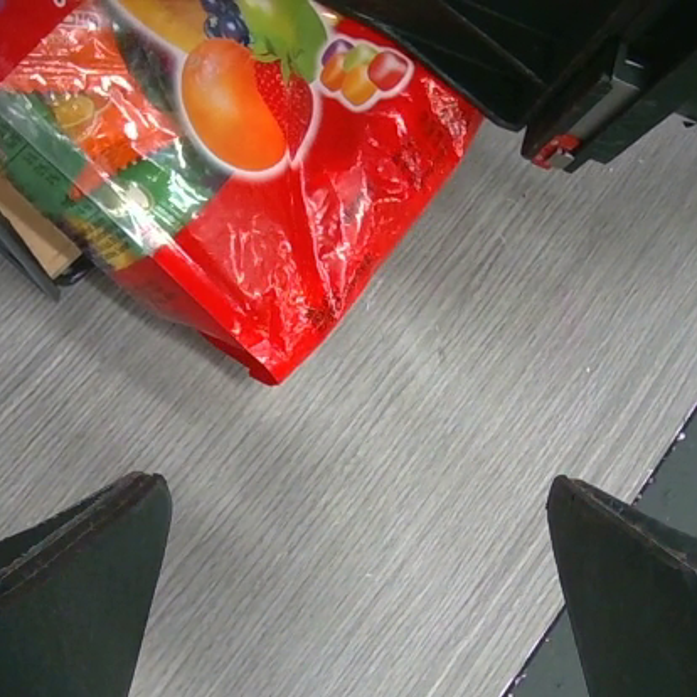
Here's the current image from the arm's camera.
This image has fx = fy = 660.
> Where's the grape-printed bag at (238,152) relative to the claw, left or right?
Options: left | right
left
> Advance the TCP 0.04 m along its approach direction: would it remain short of the grape-printed bag?
Options: Yes | No
Yes
